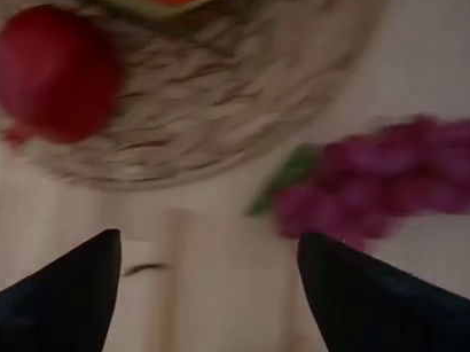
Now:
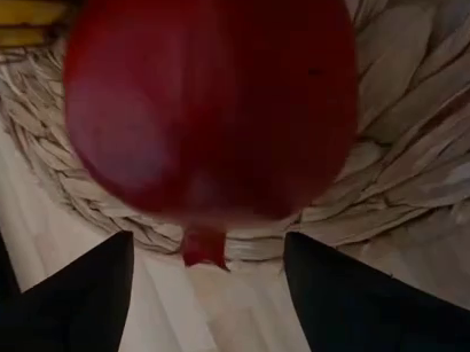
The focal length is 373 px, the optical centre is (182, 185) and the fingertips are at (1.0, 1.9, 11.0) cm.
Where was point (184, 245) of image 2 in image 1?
[11, 130]
